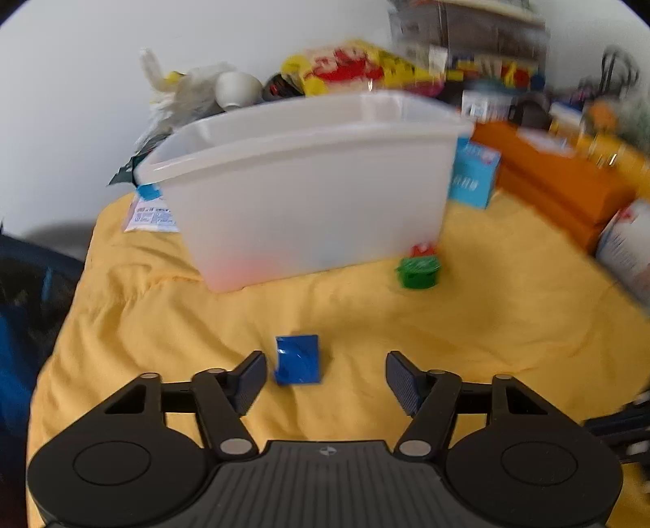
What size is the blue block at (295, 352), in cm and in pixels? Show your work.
Real span: about 3.4 cm
Edge pixels: (295, 335), (297, 383)
Span in the image = sqrt((297 - 295)^2 + (383 - 335)^2) = 48 px
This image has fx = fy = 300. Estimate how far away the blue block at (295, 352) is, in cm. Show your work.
Distance = focal length * real span / span in the image = 300 * 3.4 / 48 = 21.2 cm
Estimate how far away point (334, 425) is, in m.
0.186
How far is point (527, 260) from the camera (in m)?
0.274
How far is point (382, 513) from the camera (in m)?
0.039
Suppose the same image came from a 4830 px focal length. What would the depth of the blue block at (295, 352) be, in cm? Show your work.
Distance = focal length * real span / span in the image = 4830 * 3.4 / 48 = 342.1 cm
